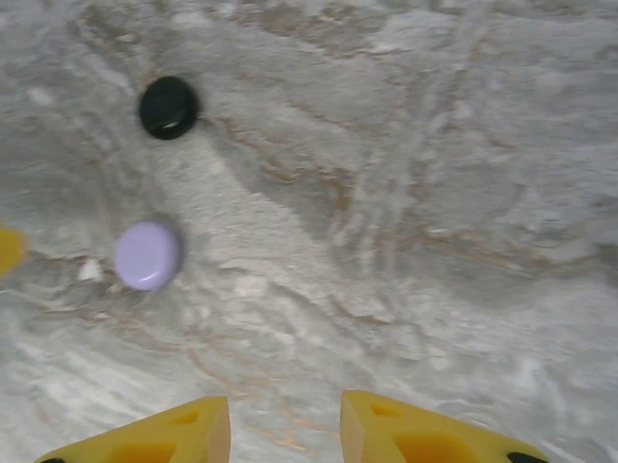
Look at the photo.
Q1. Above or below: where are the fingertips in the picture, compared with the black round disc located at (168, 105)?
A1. The fingertips appear below the black round disc located at (168, 105) in the picture.

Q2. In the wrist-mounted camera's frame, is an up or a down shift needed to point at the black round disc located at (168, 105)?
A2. Shift up.

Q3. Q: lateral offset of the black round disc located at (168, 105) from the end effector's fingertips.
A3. It's 8.3 cm to the left.

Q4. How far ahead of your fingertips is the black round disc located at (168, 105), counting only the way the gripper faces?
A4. I'd say 25.5 cm.

